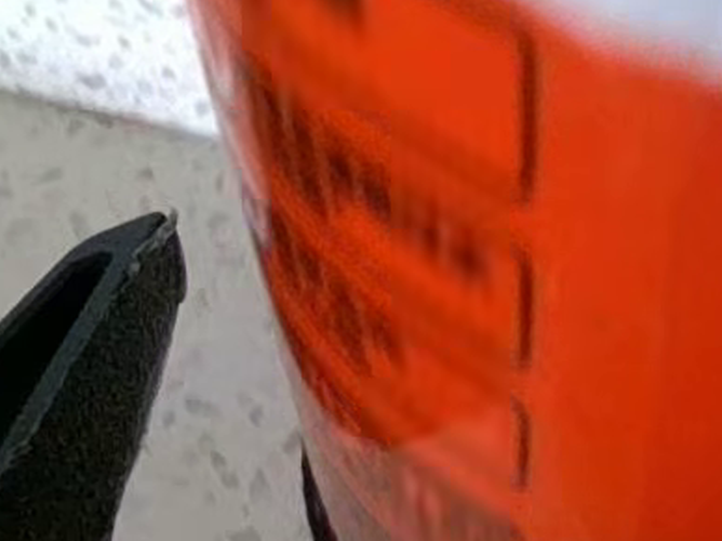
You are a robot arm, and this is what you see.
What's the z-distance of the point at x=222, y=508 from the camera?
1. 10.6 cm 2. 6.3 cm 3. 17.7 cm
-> 3.
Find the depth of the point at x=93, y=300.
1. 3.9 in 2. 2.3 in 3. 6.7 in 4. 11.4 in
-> 1.
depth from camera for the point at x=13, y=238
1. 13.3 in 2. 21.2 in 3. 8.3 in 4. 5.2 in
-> 3.
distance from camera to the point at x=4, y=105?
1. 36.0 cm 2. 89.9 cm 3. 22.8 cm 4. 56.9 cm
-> 3.
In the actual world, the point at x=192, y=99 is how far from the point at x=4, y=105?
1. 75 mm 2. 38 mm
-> 2.
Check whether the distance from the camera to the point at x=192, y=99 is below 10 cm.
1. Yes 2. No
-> 2.
